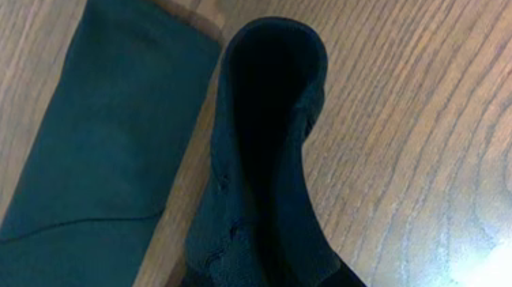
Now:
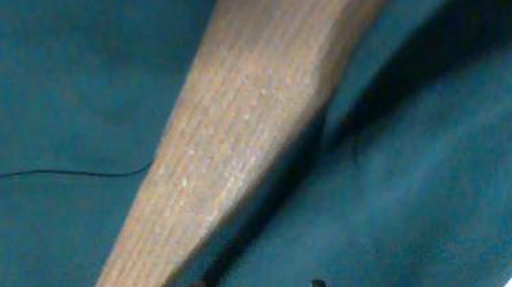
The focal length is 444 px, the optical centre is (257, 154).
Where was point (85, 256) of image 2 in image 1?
[115, 286]
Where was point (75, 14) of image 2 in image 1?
[104, 110]
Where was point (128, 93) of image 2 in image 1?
[144, 161]
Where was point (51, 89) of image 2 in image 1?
[88, 163]
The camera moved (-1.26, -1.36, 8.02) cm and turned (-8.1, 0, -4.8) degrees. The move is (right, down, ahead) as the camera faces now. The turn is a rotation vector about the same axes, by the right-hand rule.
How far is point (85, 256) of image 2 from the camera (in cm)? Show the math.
Match in image 1: (115, 286)
Lens distortion: small
With the camera's turn undone = (115, 286) rotated by (8.1, 0, 4.8) degrees = (111, 208)
Shift in y = 208 - 256 = -48 px
Pixels from centre = 208 - 154 = 54 px
Depth = (focal length * move down - pixels from centre * move ahead) / shift = (444 * (-1.36) - 54 * 8.02) / (-48) = (-603.84 - 433.08) / (-48) = -1036.92 / (-48) = 21.6 cm
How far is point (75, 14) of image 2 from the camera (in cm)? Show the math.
Match in image 1: (104, 110)
Lens distortion: small
With the camera's turn undone = (104, 110) rotated by (8.1, 0, 4.8) degrees = (107, 32)
Shift in x = 107 - 75 = 32 px
Pixels from centre = 107 - 257 = -150 px
Depth = (focal length * move right - pixels from centre * move ahead) / shift = (444 * (-1.26) - (-150) * 8.02) / 32 = (-559.44 - (-1203)) / 32 = 643.56 / 32 = 20.1 cm
